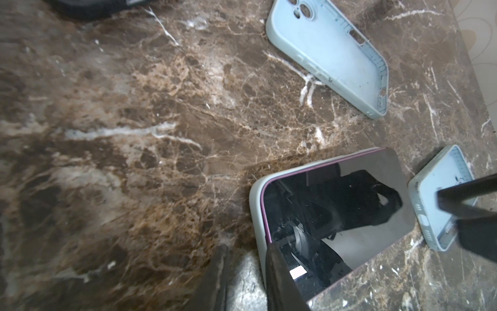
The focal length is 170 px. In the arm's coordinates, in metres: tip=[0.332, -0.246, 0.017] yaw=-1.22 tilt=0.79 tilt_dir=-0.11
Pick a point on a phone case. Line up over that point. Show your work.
Phone case: pixel (255, 210)
Where the gripper would land: (237, 251)
Offset right in the picture ≈ 0.006 m
Offset up in the picture ≈ 0.022 m
Picture right, in the arm's axes = (cos(yaw), sin(yaw)) = (cos(-1.22), sin(-1.22)) = (0.344, -0.939)
Picture up, in the arm's axes = (-sin(yaw), cos(yaw)) = (0.939, 0.344)
Move = offset right × picture right + offset up × picture up = 0.006 × (0.344, -0.939) + 0.022 × (0.939, 0.344) = (0.023, 0.002) m
Target = tip + move = (0.332, -0.246) + (0.023, 0.002) = (0.355, -0.244) m
Distance to move = √(0.023² + 0.002²) = 0.023 m
Lined up before the move (within 0.02 m)? 0.023 ≥ 0.02, so no
